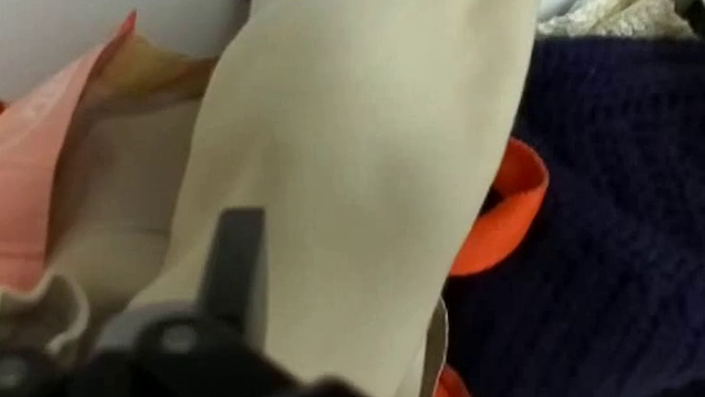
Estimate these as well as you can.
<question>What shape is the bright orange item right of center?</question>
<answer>A curved loop</answer>
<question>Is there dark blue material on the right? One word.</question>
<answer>Yes</answer>
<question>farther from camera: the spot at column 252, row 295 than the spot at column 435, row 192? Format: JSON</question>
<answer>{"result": false}</answer>
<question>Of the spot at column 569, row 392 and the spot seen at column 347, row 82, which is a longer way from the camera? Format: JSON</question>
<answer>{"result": "spot at column 569, row 392"}</answer>
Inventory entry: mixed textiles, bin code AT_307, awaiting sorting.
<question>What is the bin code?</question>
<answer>The bin code is AT_307.</answer>
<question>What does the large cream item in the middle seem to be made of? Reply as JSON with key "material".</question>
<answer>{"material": "fabric"}</answer>
